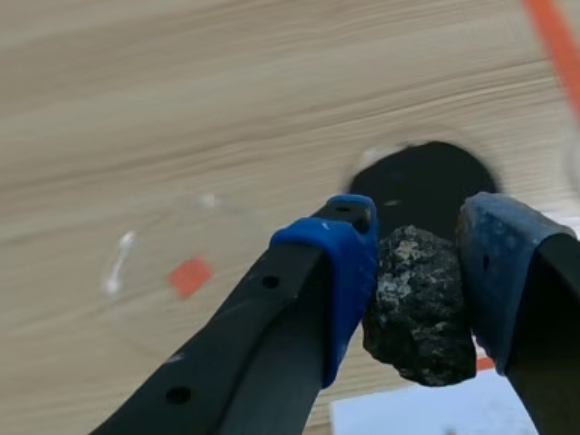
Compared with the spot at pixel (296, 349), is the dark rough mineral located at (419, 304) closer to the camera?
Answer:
No
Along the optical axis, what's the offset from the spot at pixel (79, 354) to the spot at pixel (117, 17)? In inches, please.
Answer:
Roughly 6.0 in
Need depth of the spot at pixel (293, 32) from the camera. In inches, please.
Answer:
Roughly 16.3 in
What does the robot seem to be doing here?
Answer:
It is holding an item in its gripper above a table, apparently to move it.
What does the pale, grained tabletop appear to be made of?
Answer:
Wood or wood-look laminate
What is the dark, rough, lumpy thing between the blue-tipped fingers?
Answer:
A piece of rock
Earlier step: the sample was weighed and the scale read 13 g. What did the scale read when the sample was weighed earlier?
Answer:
13 g
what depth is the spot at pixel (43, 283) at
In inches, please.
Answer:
Roughly 13.6 in
